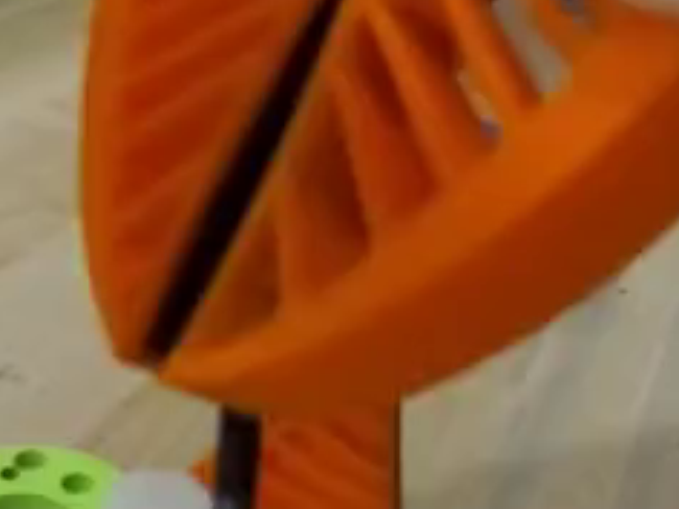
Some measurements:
<question>Range to pixel (671, 461), in m?</question>
<answer>0.435m</answer>
<question>Which of these is closer to the viewer: pixel (188, 412) or the thin dark screw at (234, 455)?</question>
<answer>the thin dark screw at (234, 455)</answer>
<question>In this picture, how far from the camera is pixel (576, 473), in m?</question>
<answer>0.421m</answer>
<question>Could you estimate how far pixel (622, 415) is from the camera, in m?</question>
<answer>0.458m</answer>
<question>Depth estimate for pixel (637, 455), please. In m, please.</question>
<answer>0.435m</answer>
